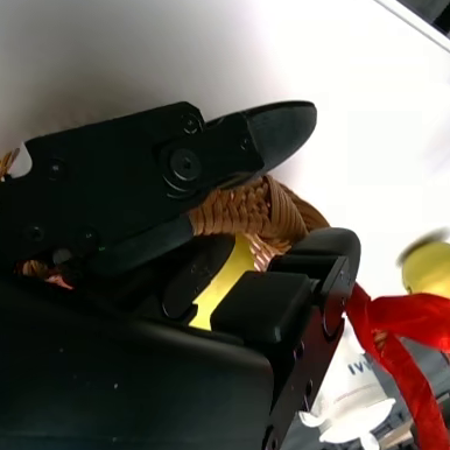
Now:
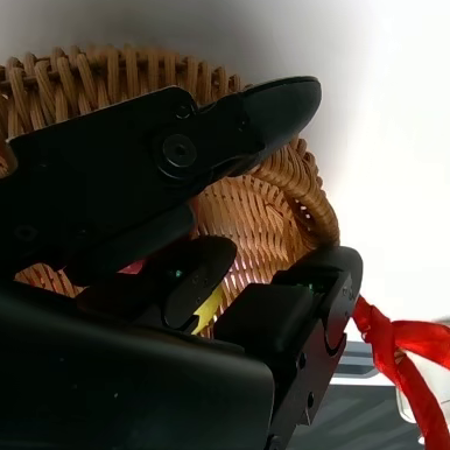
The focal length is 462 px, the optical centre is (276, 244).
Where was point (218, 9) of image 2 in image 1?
hidden
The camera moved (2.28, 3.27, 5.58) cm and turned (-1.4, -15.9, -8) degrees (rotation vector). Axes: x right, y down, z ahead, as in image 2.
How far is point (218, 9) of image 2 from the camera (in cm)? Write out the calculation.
In image 1: hidden, so can't triangulate
Depth by eye ≈ 17.6 cm
